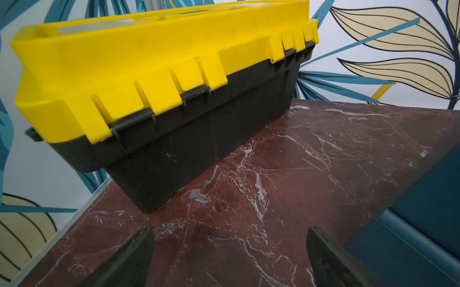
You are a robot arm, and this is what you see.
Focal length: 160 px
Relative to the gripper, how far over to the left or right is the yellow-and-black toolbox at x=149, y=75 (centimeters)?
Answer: 5.9 centimeters to the left.
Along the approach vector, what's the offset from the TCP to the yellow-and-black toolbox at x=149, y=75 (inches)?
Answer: Approximately 2.5 inches.
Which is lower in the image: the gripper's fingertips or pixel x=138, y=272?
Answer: Pixel x=138, y=272.
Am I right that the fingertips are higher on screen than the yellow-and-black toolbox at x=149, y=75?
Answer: No.
